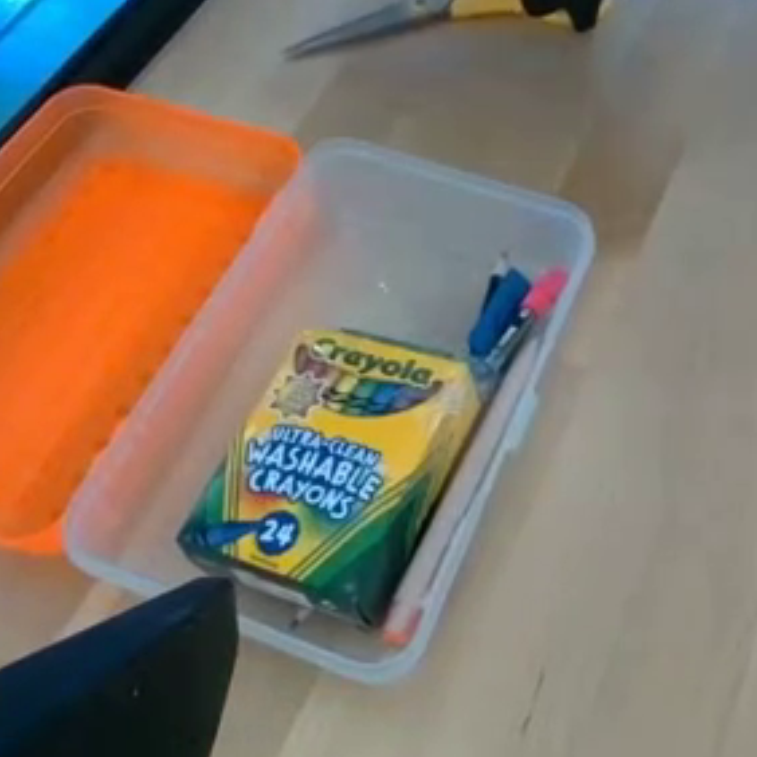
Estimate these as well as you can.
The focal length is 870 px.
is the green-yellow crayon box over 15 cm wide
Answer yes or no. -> no
